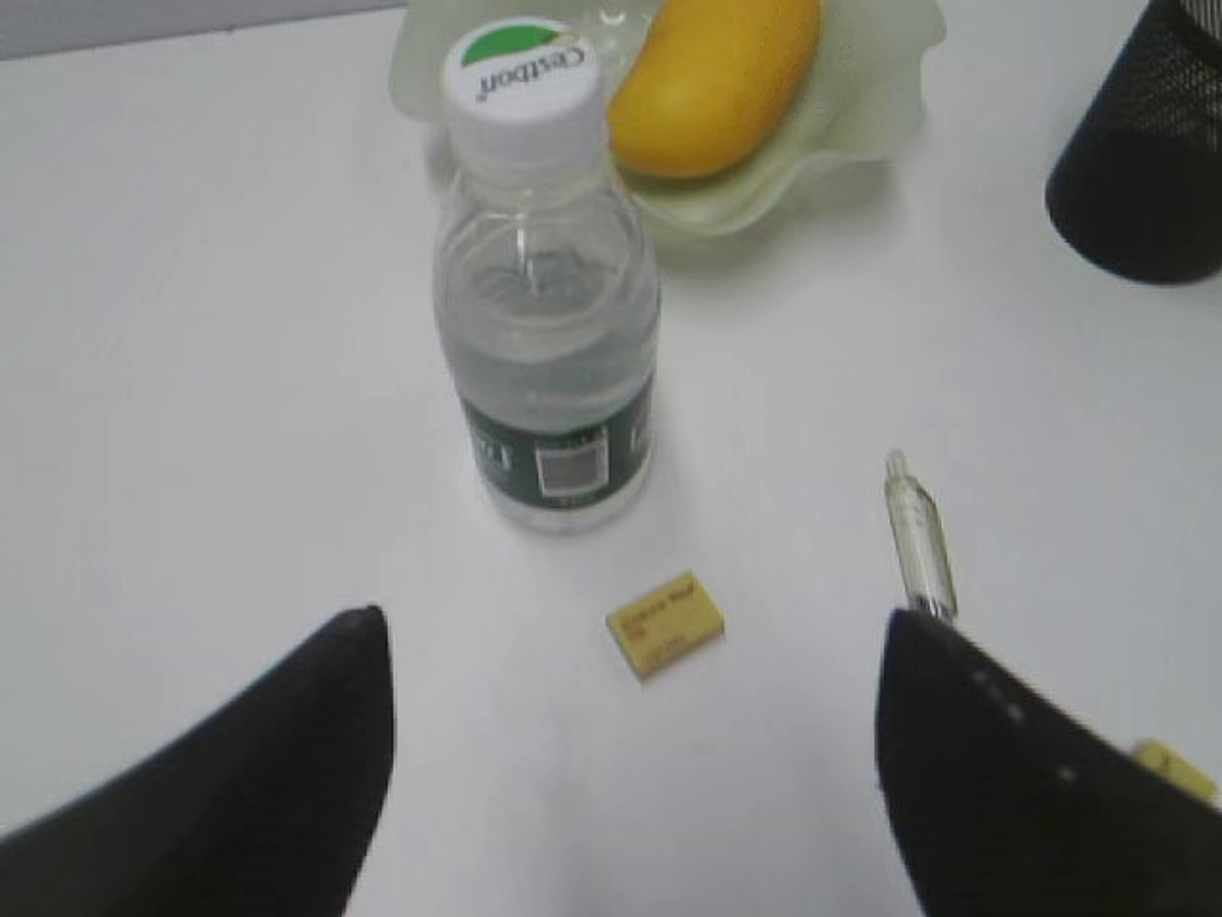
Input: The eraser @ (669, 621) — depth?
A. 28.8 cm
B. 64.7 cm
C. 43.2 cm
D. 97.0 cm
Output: A
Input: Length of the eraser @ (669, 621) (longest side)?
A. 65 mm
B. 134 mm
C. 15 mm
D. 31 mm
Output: D
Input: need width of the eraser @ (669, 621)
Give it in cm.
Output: 2.1 cm.
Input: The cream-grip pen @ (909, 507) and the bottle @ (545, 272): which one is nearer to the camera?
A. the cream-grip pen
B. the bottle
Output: B
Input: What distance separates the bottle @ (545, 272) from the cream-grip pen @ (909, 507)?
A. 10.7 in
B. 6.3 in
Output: B
